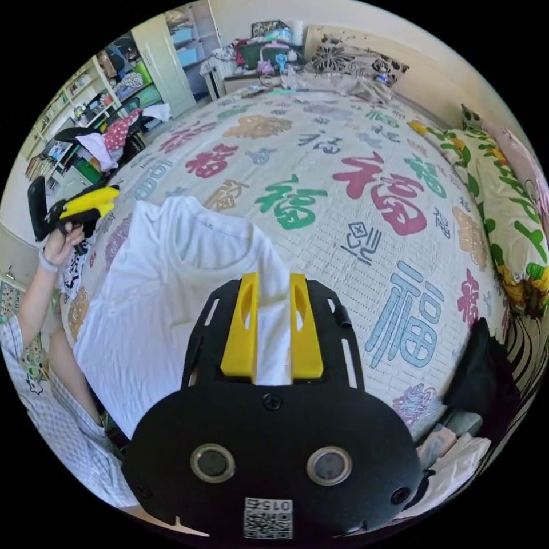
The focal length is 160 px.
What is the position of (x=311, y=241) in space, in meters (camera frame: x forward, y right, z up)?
(0.215, 0.053, 0.048)

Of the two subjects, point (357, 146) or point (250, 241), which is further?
point (357, 146)

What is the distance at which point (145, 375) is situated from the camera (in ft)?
0.614

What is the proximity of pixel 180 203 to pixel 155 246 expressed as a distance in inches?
3.65

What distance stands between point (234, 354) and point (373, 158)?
1.413ft

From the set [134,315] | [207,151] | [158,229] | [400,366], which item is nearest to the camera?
[400,366]

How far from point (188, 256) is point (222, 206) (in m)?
0.100

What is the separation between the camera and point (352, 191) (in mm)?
233

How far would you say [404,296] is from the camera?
0.184 meters

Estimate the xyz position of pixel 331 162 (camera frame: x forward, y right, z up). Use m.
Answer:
(0.256, 0.114, 0.222)

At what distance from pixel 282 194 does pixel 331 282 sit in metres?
0.158

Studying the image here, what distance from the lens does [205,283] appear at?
21.3 centimetres

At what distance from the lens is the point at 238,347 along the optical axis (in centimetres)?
6.7

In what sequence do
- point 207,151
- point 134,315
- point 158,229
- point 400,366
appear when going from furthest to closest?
point 207,151
point 158,229
point 134,315
point 400,366

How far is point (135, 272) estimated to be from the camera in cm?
23.5

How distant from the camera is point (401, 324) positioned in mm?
176

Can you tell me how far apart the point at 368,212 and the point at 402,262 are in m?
0.094

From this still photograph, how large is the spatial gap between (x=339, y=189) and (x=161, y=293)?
33.8cm

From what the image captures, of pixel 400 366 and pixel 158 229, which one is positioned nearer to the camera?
pixel 400 366

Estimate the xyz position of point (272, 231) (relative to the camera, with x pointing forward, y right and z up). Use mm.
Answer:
(224, -1, 65)

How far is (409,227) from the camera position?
209mm

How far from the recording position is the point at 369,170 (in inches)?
9.75
